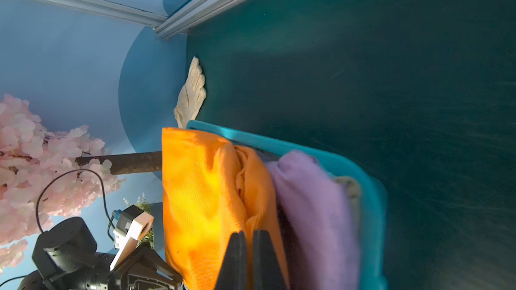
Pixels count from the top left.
(1) The lilac pants @ [314, 209] — depth? Spell it out.
Solution: Thirteen centimetres.
(2) Is the fingertip distance to the orange pants @ [199, 202] shorter than 8 centimetres? (Y/N)
Solution: N.
